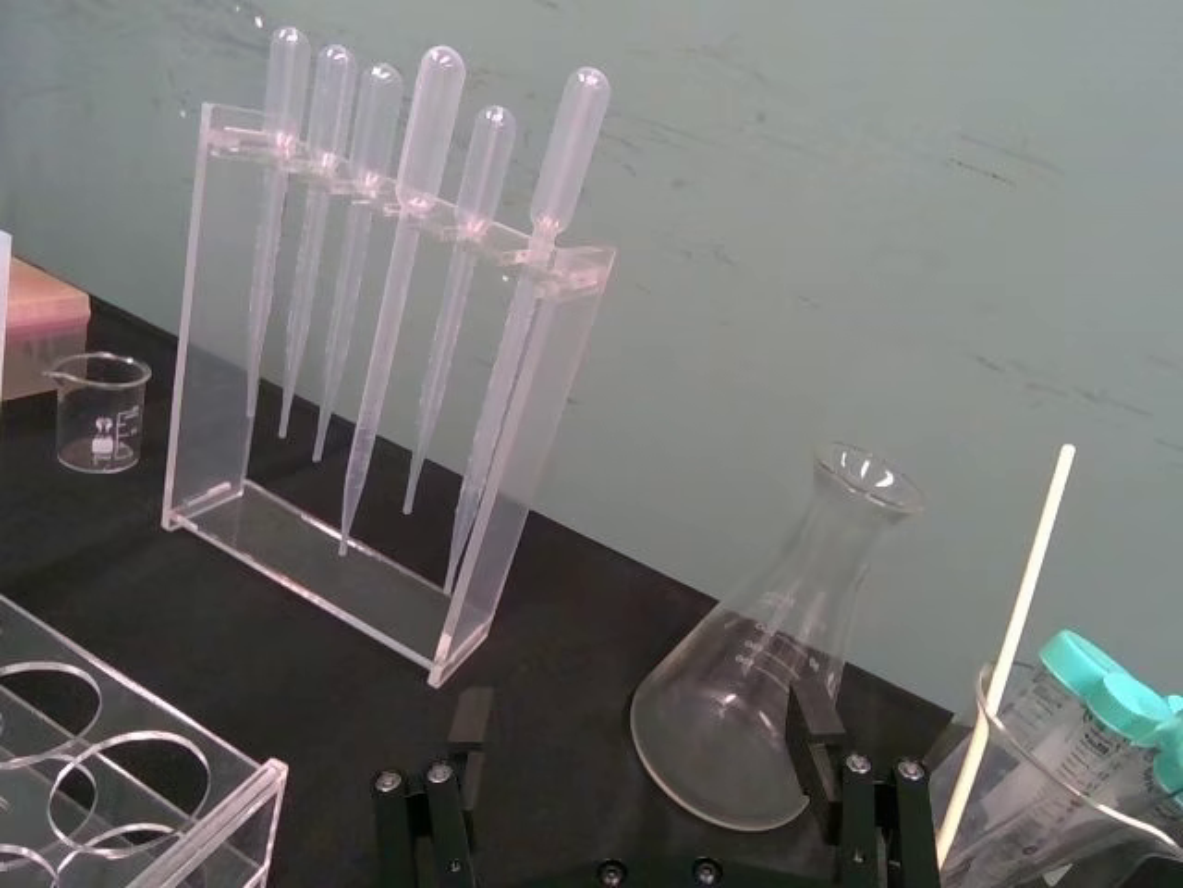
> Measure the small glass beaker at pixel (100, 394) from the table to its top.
Around 5 cm.
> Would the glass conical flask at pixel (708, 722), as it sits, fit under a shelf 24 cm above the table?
Yes.
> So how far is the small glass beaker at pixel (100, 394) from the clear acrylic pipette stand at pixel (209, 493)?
Around 7 cm.
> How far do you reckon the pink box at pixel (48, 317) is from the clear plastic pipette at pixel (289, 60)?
Around 23 cm.
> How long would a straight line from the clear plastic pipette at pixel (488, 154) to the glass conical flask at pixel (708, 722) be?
Around 22 cm.
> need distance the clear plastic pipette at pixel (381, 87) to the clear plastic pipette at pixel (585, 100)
Around 7 cm.
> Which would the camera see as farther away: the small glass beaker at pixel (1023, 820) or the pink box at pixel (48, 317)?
The pink box.
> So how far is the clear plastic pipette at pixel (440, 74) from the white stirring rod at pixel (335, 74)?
Around 5 cm.
